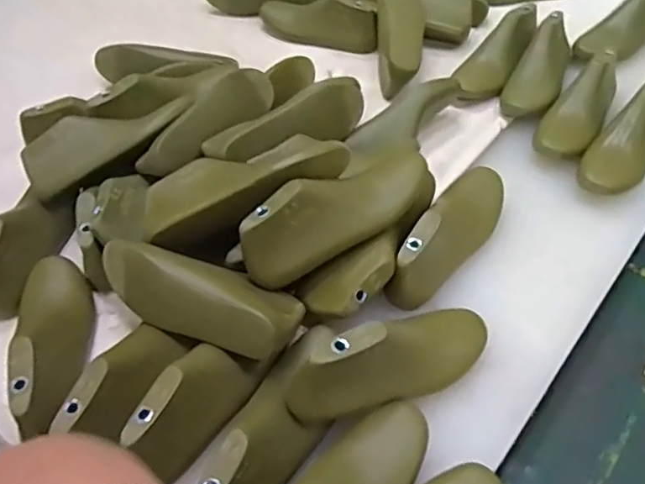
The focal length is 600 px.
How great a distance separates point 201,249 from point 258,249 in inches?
2.95

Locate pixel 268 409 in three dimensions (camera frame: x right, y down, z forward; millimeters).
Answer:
(-50, 155, 566)

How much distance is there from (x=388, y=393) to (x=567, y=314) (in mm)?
244

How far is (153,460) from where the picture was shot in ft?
1.807

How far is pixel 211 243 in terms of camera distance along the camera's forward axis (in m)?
0.655

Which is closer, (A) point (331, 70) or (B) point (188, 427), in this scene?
(B) point (188, 427)

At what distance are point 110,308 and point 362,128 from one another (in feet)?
1.339

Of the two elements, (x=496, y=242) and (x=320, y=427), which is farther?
(x=496, y=242)

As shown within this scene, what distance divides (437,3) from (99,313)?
72.8cm

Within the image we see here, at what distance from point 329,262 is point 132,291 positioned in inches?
8.57

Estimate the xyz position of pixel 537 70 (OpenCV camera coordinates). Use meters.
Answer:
(0.345, -0.277, 0.936)

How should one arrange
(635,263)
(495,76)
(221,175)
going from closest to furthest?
(221,175)
(635,263)
(495,76)

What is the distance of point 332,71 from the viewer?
3.373 feet

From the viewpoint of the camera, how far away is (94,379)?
0.577 m

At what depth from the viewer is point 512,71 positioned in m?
0.959

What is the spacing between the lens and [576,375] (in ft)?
2.241

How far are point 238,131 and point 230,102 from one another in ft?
0.267

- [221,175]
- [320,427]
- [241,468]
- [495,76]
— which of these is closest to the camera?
[241,468]

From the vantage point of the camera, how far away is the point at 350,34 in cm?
106.6

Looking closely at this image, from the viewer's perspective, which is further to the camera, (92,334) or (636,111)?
(636,111)

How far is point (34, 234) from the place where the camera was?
73.7 cm

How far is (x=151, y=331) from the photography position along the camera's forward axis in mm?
650

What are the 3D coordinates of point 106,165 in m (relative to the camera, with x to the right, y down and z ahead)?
(-0.280, -0.101, 0.775)
